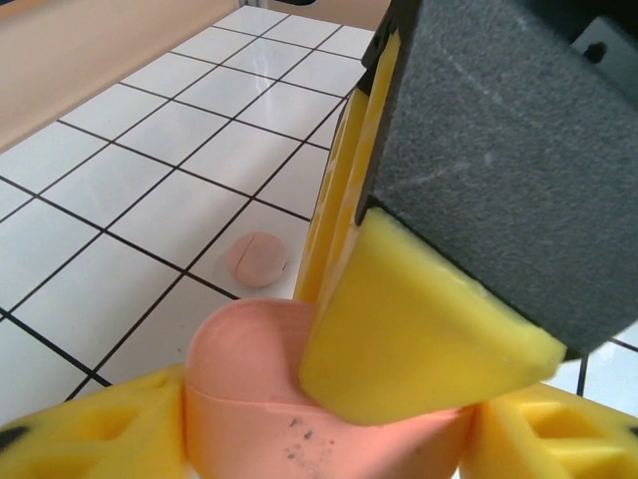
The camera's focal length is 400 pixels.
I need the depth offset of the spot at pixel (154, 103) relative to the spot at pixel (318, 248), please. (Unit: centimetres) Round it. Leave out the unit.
41
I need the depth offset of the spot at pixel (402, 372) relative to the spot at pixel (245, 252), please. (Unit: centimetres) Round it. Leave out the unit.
-26
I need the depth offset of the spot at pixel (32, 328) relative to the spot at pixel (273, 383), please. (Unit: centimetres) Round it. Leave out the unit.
23
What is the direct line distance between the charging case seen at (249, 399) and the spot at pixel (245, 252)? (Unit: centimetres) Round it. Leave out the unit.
25
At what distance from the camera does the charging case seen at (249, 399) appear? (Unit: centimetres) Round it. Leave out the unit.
7
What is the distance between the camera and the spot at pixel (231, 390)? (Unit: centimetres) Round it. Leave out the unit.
7
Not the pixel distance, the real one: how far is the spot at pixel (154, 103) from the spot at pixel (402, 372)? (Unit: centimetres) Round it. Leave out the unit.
53
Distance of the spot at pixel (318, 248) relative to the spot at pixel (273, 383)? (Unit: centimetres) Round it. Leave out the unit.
3
